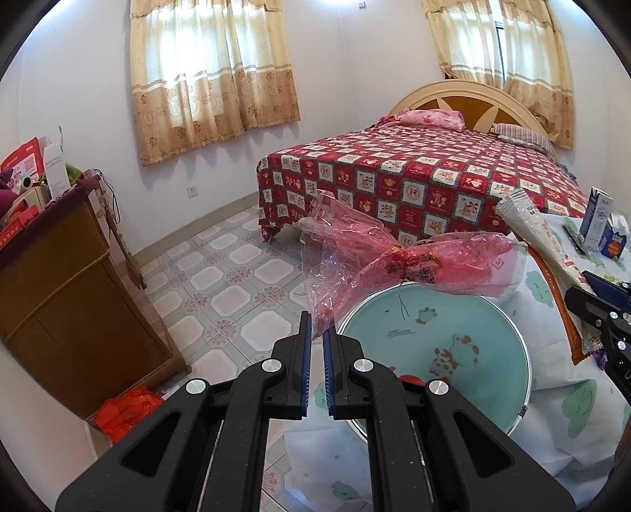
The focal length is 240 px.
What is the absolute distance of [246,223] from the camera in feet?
6.22

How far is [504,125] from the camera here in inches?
54.86

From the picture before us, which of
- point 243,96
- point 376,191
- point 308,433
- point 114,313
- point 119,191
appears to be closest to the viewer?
point 308,433

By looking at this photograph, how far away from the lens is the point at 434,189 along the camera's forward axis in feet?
2.23

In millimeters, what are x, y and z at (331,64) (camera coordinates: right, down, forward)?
(176, -2261, 2159)

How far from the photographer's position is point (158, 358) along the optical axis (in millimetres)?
711

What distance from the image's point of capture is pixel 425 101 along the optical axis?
6.634 ft

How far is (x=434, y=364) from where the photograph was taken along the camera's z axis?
339 millimetres

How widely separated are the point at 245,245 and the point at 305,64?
2.02m

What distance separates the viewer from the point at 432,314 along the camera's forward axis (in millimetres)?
305

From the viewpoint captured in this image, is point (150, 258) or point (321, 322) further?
point (150, 258)

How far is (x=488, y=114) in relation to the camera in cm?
162.8

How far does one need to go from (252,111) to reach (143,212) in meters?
1.19

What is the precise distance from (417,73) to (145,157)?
2721 mm

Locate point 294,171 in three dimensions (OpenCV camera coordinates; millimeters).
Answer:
(-105, -421, 1110)

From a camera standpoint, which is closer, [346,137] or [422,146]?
[422,146]

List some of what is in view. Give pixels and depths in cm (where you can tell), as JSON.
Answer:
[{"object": "wooden cabinet", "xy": [59, 284]}, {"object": "crumpled pink-red plastic wrapper", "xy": [414, 260], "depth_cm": 11.7}, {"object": "pale green basin", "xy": [485, 378], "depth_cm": 23.7}]

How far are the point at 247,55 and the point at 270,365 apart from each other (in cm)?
233.1
